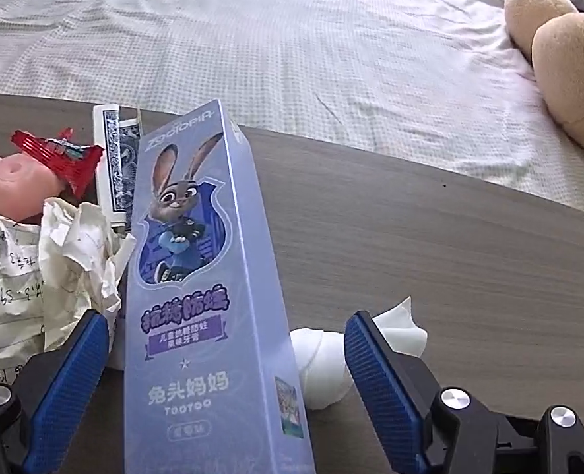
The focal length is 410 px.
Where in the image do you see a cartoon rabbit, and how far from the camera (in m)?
[178, 240], 0.130 m

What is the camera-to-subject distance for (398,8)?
0.620 meters

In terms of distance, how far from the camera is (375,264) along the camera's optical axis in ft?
0.613

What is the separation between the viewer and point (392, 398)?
8.6cm

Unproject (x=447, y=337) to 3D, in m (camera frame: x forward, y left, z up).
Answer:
(0.172, -0.071, -0.046)

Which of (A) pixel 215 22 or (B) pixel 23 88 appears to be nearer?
(B) pixel 23 88

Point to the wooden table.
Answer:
(492, 299)

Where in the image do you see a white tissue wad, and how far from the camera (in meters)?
(327, 364), 0.128 meters

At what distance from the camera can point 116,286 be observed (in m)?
0.127

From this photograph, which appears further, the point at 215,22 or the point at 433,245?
the point at 215,22

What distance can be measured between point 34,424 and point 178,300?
0.194 feet

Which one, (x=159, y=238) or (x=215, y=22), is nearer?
(x=159, y=238)

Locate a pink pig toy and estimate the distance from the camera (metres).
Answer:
[0, 188], 0.140 metres

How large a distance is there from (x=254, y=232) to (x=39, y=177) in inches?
4.05

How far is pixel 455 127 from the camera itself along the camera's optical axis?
42.9 centimetres

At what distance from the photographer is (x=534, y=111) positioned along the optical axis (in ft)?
1.656

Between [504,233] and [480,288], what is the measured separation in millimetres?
46

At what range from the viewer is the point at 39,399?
0.225 ft

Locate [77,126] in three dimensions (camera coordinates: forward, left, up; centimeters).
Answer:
(20.5, 12.3, 6.4)

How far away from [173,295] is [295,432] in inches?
2.14

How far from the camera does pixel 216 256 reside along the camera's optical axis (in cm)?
12.0

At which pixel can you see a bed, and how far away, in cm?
[260,2], 53.4 cm

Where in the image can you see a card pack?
[117,153]
